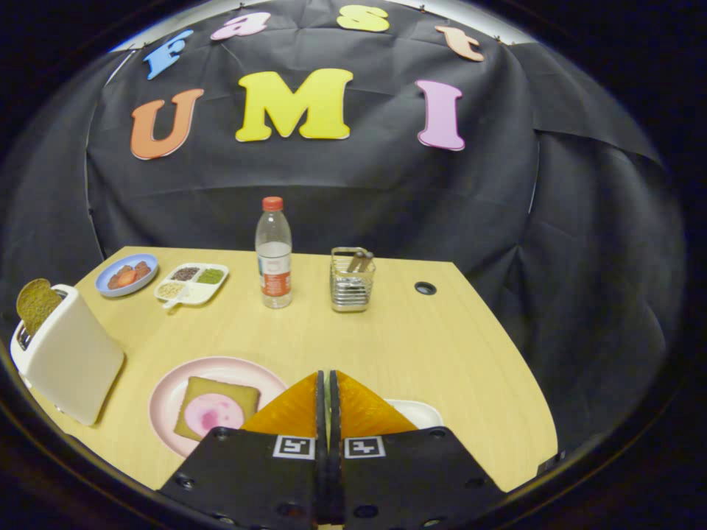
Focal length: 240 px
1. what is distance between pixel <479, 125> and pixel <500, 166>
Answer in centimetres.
19.0
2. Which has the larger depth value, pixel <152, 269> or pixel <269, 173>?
pixel <269, 173>
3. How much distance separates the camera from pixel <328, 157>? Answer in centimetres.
66.0
